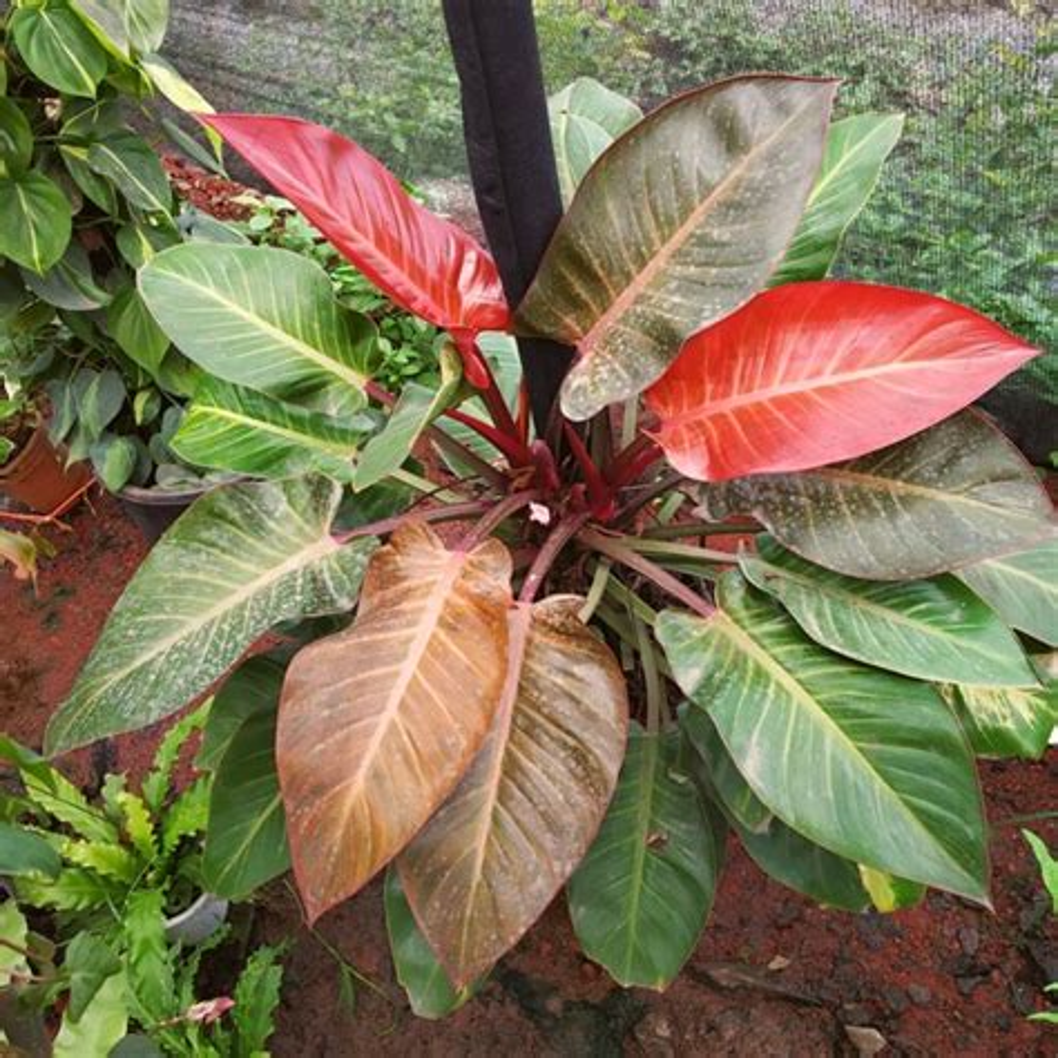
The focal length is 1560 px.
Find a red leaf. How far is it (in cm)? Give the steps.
Location: (822, 376)
Endpoints: (657, 411), (1018, 340)
Size in pixels = sqrt((1018 - 657)**2 + (411 - 340)**2) = 368 px
Real size ~ 26.8 cm
Distance from the camera = focal length * real size / size in pixels = 1560 * 26.8 / 368 = 113.6 cm
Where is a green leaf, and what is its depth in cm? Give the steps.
Location: (675, 228)
Endpoints: (563, 407), (804, 81)
Size in pixels = sqrt((804 - 563)**2 + (407 - 81)**2) = 405 px
Real size ~ 29.4 cm
Distance from the camera = focal length * real size / size in pixels = 1560 * 29.4 / 405 = 113.2 cm
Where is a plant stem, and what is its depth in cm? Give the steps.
Location: (418, 516)
Endpoints: (333, 536), (494, 503)
Size in pixels = sqrt((494 - 333)**2 + (536 - 503)**2) = 164 px
Real size ~ 14.1 cm
Distance from the camera = focal length * real size / size in pixels = 1560 * 14.1 / 164 = 134.1 cm
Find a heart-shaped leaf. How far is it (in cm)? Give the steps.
Location: (389, 708)
Endpoints: (309, 914), (487, 543)
Size in pixels = sqrt((487 - 309)**2 + (914 - 543)**2) = 411 px
Real size ~ 28.4 cm
Distance from the camera = focal length * real size / size in pixels = 1560 * 28.4 / 411 = 107.8 cm
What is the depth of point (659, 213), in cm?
114.5
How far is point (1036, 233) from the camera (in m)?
1.708
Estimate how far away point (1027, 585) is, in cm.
121.4
